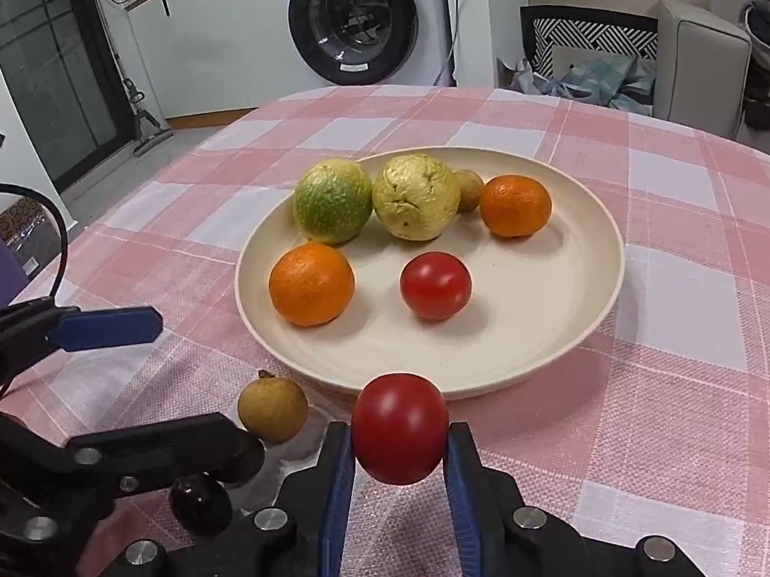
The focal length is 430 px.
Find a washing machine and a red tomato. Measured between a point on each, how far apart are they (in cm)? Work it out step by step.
Washing machine: pixel (355, 9), depth ≈ 125.5 cm
Red tomato: pixel (400, 429), depth ≈ 10.8 cm
Gap in the image plane ≈ 122.3 cm
Depth gap = 125.5 - 10.8 = 114.7 cm
Total distance = √(gap in the image plane² + depth gap²) = √(122.3² + 114.7²) = 167.7 cm
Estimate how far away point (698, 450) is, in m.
0.14
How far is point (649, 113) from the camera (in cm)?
121.6
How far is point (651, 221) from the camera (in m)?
0.24
